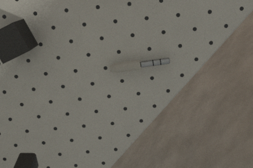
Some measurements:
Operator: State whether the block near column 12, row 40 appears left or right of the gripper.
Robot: left
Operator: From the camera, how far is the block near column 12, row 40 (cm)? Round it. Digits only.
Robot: 30
